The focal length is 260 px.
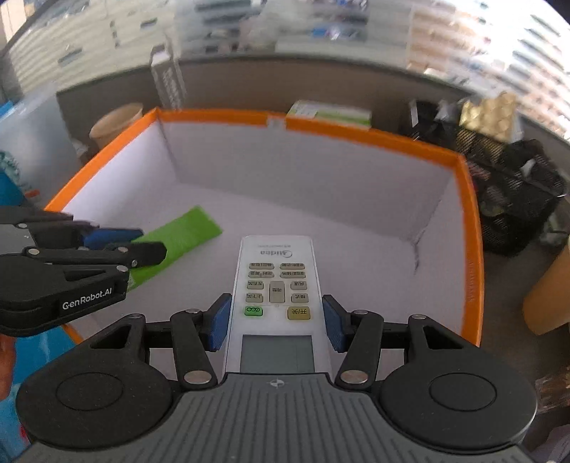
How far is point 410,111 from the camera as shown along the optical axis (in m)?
0.20

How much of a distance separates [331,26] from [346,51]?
32 millimetres

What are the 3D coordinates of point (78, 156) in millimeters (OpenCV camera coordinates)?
(-336, -138, 349)

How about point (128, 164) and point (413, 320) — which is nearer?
point (413, 320)

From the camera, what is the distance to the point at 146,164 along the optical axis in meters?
0.25

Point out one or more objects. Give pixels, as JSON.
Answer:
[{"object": "white remote", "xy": [275, 285]}]

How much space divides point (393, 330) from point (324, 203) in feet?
0.54

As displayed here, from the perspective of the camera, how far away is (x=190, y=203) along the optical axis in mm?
283

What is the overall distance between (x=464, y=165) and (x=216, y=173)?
0.23 metres

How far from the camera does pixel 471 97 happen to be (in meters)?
0.19

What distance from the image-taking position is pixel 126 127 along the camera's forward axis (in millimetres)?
257

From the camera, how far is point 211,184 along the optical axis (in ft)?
0.93

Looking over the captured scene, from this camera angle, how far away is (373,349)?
0.07m

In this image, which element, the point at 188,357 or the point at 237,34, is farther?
the point at 237,34

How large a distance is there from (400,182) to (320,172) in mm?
66

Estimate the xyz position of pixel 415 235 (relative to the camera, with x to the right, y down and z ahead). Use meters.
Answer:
(0.124, -0.002, 0.211)

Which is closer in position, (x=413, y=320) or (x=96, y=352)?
(x=96, y=352)

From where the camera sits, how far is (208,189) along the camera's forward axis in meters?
0.29
